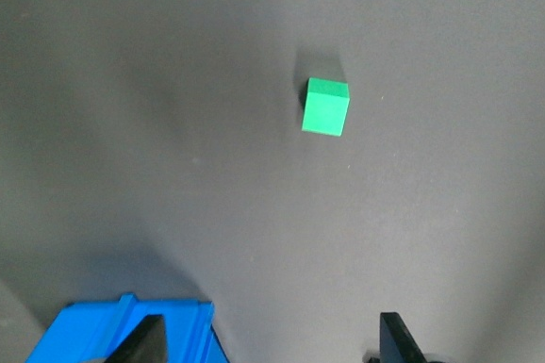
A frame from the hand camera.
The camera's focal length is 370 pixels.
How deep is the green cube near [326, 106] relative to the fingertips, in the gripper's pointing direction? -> 15.3 cm in the pointing direction.
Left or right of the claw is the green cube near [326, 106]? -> Right!
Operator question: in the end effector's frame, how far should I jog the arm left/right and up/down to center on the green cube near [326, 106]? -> You'd move 3.5 cm to the right and 12.7 cm up.
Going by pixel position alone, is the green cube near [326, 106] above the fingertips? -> Yes.
